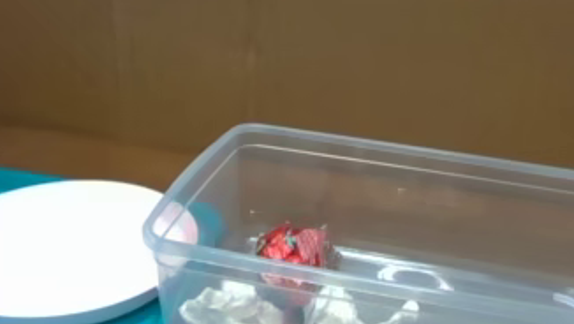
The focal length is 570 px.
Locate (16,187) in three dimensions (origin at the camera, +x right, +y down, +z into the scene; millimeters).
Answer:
(-243, 24, 539)

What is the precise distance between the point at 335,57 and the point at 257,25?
8.6cm

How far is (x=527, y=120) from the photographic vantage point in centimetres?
57.0

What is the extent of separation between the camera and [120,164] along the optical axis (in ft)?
2.05

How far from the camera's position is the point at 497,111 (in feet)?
1.88

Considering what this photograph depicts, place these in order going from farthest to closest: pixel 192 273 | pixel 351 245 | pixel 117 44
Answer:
pixel 117 44 → pixel 351 245 → pixel 192 273

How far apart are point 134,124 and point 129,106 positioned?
2.1cm

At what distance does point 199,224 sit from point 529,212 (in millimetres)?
245

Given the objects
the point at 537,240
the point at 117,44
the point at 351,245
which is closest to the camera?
the point at 537,240

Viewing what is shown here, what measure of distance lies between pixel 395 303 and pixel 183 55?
427mm

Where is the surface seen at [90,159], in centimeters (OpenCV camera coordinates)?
(-20.7, -0.2, 62.8)

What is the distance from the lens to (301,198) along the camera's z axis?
1.510 feet

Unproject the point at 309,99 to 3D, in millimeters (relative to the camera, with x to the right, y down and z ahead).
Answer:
(25, -67, 616)

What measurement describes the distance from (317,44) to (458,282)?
0.28 meters

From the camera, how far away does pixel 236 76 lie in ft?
2.04

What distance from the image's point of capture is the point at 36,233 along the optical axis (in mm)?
468

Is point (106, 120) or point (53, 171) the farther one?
point (106, 120)

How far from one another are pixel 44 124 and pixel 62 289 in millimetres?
348

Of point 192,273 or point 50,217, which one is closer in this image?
point 192,273

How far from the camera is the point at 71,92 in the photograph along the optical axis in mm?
677

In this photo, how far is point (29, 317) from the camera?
1.172 feet

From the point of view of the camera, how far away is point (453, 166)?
0.42m

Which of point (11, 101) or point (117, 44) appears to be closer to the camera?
point (117, 44)
